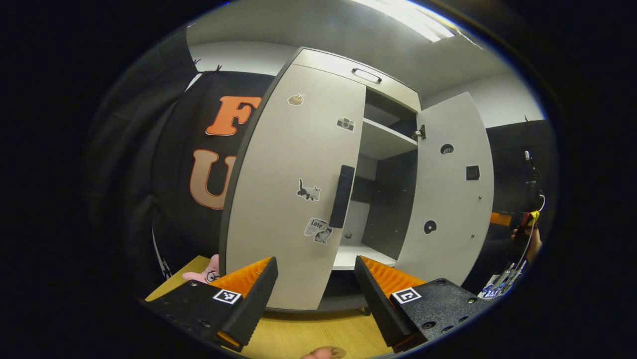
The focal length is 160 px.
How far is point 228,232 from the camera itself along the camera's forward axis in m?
0.29

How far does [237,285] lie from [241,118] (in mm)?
845

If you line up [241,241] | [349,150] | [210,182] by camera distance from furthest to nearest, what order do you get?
[210,182]
[349,150]
[241,241]

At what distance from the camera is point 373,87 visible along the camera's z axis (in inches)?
16.62

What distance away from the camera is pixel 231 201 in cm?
29.9

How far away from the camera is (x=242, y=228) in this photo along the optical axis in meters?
0.30

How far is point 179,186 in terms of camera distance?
58.6 centimetres

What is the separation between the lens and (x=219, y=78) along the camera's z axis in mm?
664

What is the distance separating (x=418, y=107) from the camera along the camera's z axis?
46.5cm

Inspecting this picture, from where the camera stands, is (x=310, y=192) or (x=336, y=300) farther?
(x=336, y=300)

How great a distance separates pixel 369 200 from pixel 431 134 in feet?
1.39

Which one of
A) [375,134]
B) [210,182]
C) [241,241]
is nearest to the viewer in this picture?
[241,241]

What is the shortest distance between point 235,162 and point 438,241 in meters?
0.54

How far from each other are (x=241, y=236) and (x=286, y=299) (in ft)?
0.79

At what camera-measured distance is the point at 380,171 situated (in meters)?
0.67

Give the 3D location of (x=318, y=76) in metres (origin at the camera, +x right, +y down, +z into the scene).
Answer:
(0.004, -0.353, 0.375)

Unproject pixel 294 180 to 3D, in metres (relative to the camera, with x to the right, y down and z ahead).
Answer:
(-0.048, -0.004, 0.335)

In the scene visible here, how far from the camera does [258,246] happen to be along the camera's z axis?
307 millimetres

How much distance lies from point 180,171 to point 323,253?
2.584ft

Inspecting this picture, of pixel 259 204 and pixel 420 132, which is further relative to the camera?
pixel 420 132

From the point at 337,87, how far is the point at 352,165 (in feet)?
0.88

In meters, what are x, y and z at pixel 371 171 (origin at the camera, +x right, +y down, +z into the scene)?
(0.249, -0.053, 0.700)
